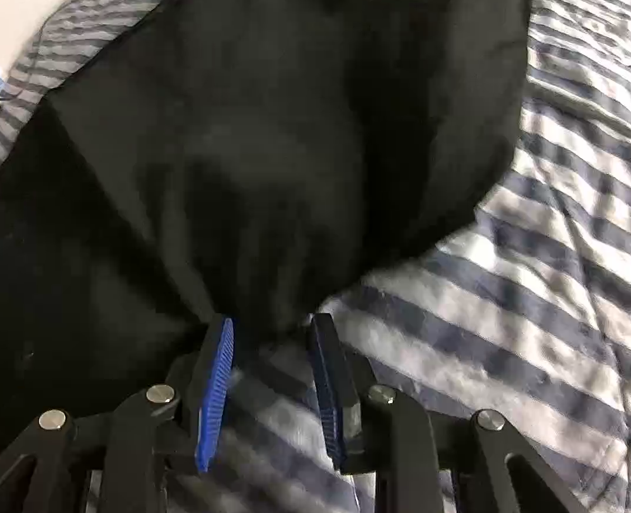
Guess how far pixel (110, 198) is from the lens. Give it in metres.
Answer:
0.122
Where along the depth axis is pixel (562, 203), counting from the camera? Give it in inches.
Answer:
4.2
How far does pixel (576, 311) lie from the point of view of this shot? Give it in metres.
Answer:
0.096
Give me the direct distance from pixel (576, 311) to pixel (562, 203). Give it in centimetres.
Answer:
3.8
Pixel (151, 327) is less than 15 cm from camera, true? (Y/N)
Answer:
Y
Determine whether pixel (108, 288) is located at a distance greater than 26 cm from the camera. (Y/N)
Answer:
N
